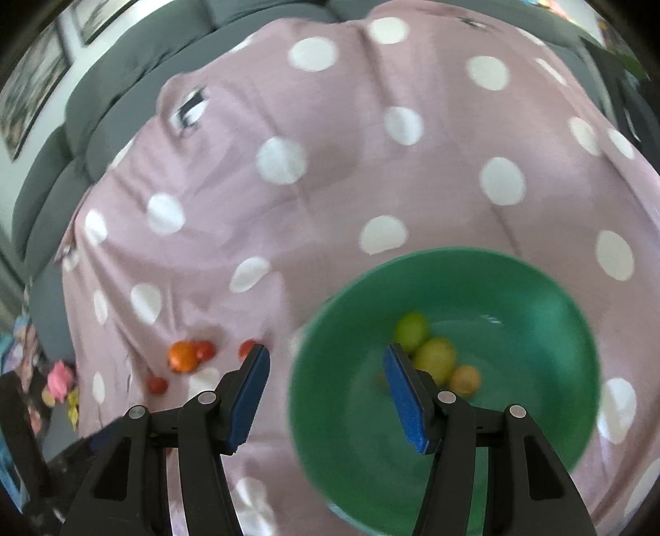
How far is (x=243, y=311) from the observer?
1.086 feet

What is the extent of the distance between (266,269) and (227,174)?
0.496 ft

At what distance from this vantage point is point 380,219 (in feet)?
1.183

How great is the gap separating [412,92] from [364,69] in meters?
0.083

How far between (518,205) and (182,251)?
0.496 m

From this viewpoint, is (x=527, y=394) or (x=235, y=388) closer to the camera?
(x=235, y=388)

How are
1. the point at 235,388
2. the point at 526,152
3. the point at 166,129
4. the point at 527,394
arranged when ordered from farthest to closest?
the point at 166,129, the point at 526,152, the point at 527,394, the point at 235,388

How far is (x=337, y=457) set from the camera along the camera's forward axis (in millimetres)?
149

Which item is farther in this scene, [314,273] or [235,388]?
[314,273]

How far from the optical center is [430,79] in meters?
0.273

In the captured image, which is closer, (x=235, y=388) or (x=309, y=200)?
(x=235, y=388)

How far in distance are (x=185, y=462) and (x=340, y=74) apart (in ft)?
1.338

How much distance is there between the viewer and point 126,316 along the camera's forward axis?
329 millimetres

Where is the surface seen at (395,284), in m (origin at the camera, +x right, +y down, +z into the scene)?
(0.056, 0.001, 0.208)

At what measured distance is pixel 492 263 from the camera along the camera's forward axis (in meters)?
0.171

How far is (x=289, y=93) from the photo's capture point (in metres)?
0.272

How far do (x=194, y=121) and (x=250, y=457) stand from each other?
1.414 feet

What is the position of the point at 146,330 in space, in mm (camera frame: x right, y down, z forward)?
(-302, 79, 337)

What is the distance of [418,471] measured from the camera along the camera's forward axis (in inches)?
5.68

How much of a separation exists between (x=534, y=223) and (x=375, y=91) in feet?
0.948

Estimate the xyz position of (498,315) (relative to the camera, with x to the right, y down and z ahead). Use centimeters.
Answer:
(14.9, 2.9, 18.7)

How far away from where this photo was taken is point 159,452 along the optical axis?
52mm

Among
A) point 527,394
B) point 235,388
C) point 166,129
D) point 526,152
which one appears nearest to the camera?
point 235,388
